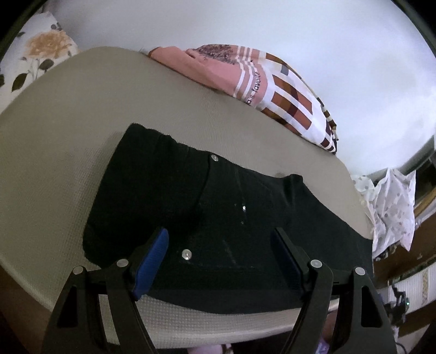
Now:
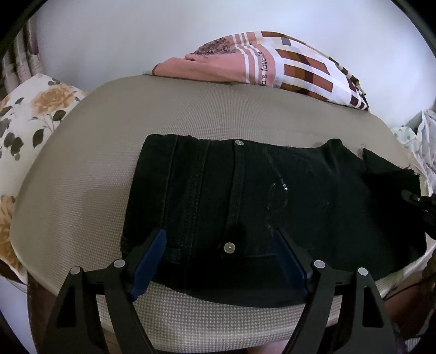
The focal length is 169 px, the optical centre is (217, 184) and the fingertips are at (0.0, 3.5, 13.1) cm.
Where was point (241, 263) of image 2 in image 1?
[196, 270]
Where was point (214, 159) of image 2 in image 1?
[190, 167]
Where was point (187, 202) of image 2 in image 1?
[157, 204]
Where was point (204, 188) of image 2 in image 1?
[175, 192]
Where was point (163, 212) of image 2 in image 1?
[133, 209]
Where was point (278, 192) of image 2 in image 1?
[239, 213]
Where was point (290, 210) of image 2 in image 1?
[247, 231]
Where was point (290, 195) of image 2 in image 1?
[249, 218]
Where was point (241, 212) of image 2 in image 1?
[204, 223]
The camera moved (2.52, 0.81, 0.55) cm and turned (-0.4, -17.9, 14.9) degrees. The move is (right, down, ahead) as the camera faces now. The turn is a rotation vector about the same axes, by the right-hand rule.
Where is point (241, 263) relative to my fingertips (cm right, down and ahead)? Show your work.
In image 1: (196, 270)
Lens distortion: noticeable, but triangulation still works here
Without the rotation = (196, 270) rotated by (0.4, 17.9, -14.9) degrees = (272, 267)
Disparity in x = 272 − 241 = 31 px
Pixels from centre = 272 − 217 = 55 px
Depth = (focal length × move right − pixels from centre × move ahead) ÷ disparity = (169 × 2.52 − 55 × 0.55) ÷ 31 = (425.88 − 30.25) ÷ 31 = 395.63 ÷ 31 = 12.8 cm
Right of the camera ≈ 2.0 cm
Down from the camera ≈ 6.6 cm
Offset = (right, down, depth) − fingertips = (2.0, 6.6, 12.8) − (0.0, 3.5, 13.1) = (2.0, 3.1, -0.3) cm
Would closing now pinch that exact spot? no
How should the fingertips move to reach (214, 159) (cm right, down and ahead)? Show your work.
In image 1: (190, 167)
Lens distortion: small
Without the rotation = (190, 167) rotated by (0.4, 17.9, -14.9) degrees = (239, 167)
Disparity in x = 239 − 214 = 25 px
Pixels from centre = 239 − 217 = 22 px
Depth = (focal length × move right − pixels from centre × move ahead) ÷ disparity = (169 × 2.52 − 22 × 0.55) ÷ 25 = (425.88 − 12.1) ÷ 25 = 413.78 ÷ 25 = 16.6 cm
Right of the camera = (x − centre x) × depth ÷ focal length = (214 − 217) × 16.6 ÷ 169 = -0.3 cm
Down from the camera = (y − centre y) × depth ÷ focal length = (159 − 184) × 16.6 ÷ 169 = -2.5 cm
Offset = (right, down, depth) − fingertips = (-0.3, -2.5, 16.6) − (0.0, 3.5, 13.1) = (-0.3, -6.0, 3.5) cm
Would closing now pinch that exact spot? no
